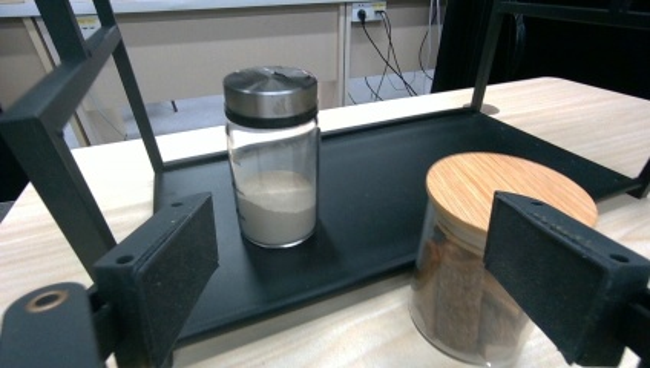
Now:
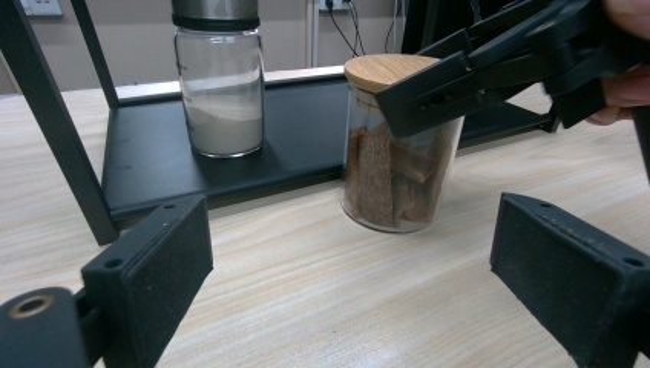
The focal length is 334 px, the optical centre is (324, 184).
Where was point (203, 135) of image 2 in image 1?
[255, 226]
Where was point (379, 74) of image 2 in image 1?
[474, 204]
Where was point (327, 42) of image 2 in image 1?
[359, 53]
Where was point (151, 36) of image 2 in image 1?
[187, 55]
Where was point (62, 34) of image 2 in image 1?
hidden
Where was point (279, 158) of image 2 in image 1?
[336, 247]
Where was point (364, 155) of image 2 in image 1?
[448, 284]
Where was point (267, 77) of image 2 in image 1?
hidden
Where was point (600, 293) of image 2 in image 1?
on the gripper
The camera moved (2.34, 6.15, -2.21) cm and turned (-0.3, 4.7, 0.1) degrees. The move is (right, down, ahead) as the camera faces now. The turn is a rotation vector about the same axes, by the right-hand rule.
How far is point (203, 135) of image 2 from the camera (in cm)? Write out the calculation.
Same point in image 1: (255, 226)
Lens distortion: small
With the camera's turn undone = (255, 226) rotated by (0.3, -4.7, -0.1) degrees = (226, 225)
Parallax in y = 225 - 135 = 90 px
Pixels from centre = 225 - 184 = 41 px
Depth = (focal length * move down - pixels from centre * move ahead) / parallax = (334 * 6.15 - 41 * (-2.21)) / 90 = (2054.1 - (-90.61)) / 90 = 2144.71 / 90 = 23.8 cm
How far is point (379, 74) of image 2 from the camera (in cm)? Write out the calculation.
Same point in image 1: (474, 204)
Lens distortion: small
With the camera's turn undone = (474, 204) rotated by (0.3, -4.7, -0.1) degrees = (442, 201)
Parallax in y = 201 - 74 = 127 px
Pixels from centre = 201 - 184 = 17 px
Depth = (focal length * move down - pixels from centre * move ahead) / parallax = (334 * 6.15 - 17 * (-2.21)) / 127 = (2054.1 - (-37.57)) / 127 = 2091.67 / 127 = 16.5 cm
